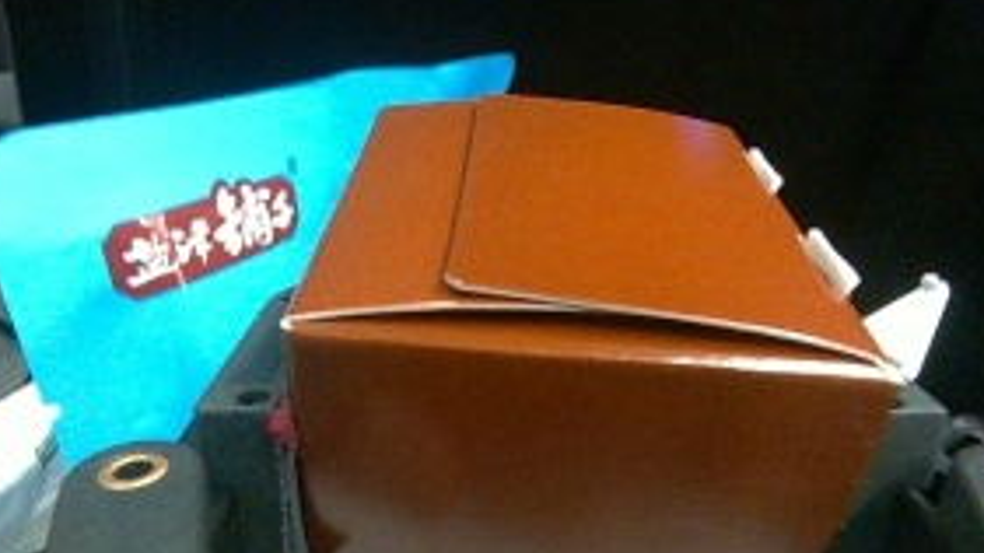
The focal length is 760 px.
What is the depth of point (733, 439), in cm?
6.8
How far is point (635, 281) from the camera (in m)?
0.071
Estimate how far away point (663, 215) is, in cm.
8.5
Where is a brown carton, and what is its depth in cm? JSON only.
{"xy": [593, 379], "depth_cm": 6.6}
